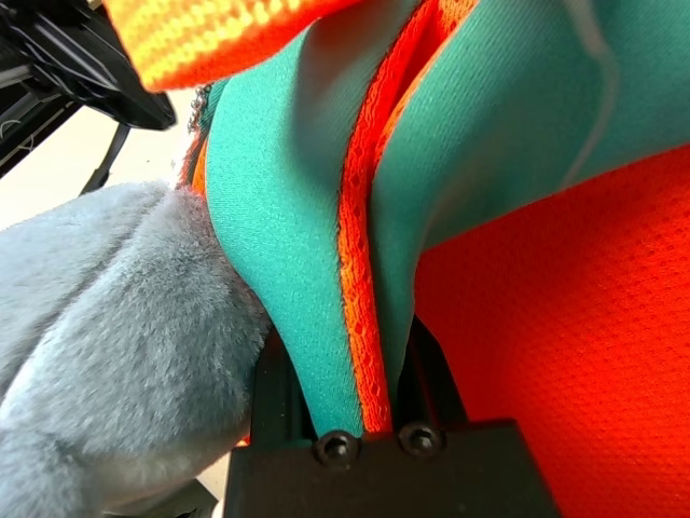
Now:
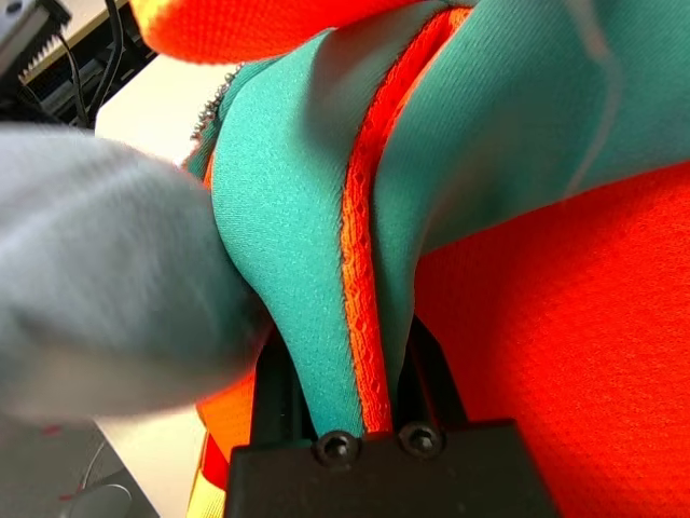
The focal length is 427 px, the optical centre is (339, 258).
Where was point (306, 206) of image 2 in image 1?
moved
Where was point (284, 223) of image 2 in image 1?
moved
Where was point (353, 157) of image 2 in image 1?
moved
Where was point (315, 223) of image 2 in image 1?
moved
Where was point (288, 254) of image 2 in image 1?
moved
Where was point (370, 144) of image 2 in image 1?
moved
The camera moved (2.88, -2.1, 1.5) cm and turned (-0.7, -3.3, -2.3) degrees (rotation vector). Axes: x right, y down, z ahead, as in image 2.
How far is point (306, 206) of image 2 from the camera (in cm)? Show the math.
In image 1: it moved, so can't triangulate
Estimated depth ~ 7.1 cm
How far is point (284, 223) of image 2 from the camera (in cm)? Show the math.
In image 1: it moved, so can't triangulate
Estimated depth ~ 7.3 cm
